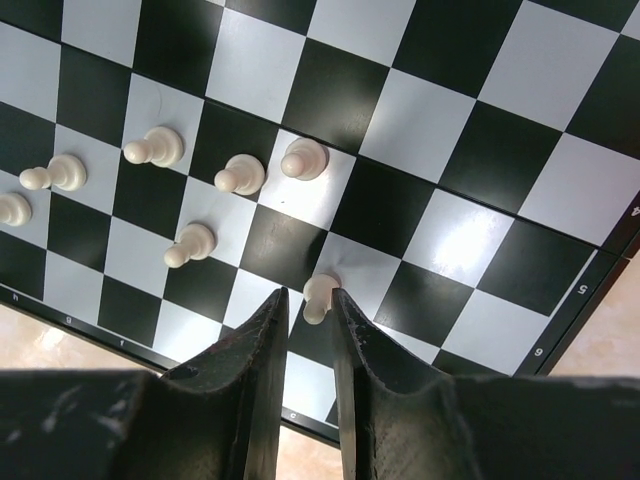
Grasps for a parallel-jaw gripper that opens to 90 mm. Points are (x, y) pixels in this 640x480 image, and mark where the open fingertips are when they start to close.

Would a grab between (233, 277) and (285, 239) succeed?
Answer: No

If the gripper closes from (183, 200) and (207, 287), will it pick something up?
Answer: Yes

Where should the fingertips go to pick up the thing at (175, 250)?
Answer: [[161, 192], [226, 293]]

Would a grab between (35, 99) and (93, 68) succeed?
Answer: No

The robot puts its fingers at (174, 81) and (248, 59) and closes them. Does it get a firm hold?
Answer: No

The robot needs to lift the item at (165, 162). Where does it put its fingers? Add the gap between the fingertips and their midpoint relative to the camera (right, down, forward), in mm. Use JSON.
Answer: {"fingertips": [[130, 167], [187, 130]], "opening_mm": 31, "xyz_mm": [-64, -37, 155]}

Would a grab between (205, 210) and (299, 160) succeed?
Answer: No

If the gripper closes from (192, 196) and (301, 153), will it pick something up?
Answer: No

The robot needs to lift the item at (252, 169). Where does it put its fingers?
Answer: [[222, 135], [269, 212]]

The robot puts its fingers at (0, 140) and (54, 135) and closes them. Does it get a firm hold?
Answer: No

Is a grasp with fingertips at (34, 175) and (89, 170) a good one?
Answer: Yes

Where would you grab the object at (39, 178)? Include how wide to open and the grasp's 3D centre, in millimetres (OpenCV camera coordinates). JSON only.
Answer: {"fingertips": [[34, 160], [91, 183]], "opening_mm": 28, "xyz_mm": [-111, -31, 167]}

